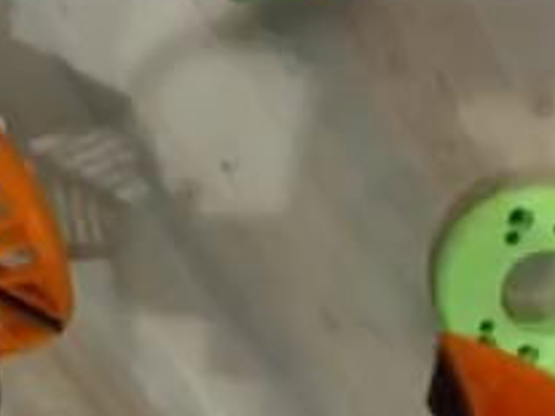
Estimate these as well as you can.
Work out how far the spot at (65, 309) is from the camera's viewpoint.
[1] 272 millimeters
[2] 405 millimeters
[1]
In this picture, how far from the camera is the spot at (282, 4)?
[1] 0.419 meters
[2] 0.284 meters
[1]
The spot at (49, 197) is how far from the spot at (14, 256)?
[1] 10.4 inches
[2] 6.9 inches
[2]
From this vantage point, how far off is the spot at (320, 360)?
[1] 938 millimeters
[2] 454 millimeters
[2]
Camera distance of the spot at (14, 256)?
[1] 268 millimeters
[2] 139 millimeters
[1]
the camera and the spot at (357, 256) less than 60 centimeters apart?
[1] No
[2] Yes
[2]
